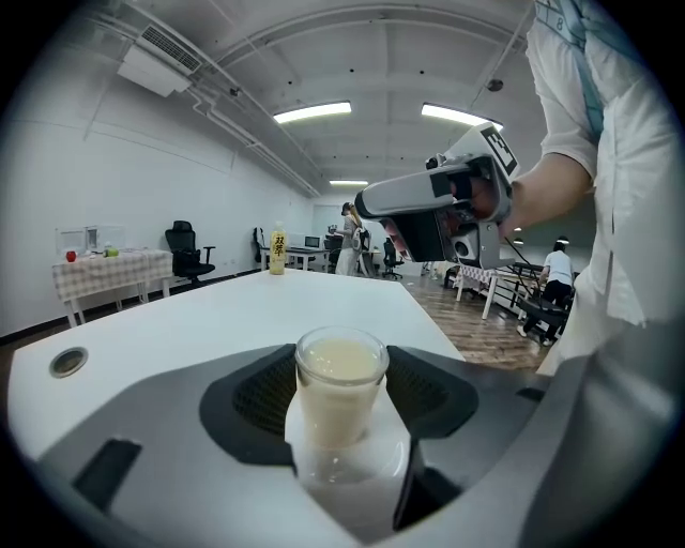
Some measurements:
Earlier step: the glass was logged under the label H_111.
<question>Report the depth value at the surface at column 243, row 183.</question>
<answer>2.92 m</answer>
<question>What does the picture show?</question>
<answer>A gripper holds a glass of pale, milky liquid near a white table in a bright workspace, with a person in white holding another device on the right and other people in the background.</answer>
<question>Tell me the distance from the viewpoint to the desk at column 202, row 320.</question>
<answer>0.24 m</answer>
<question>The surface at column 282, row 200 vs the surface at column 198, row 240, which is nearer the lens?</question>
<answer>the surface at column 198, row 240</answer>
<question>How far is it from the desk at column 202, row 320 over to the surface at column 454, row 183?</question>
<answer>0.42 m</answer>
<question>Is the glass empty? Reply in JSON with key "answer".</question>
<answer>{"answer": "no"}</answer>
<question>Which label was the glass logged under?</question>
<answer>H_111</answer>
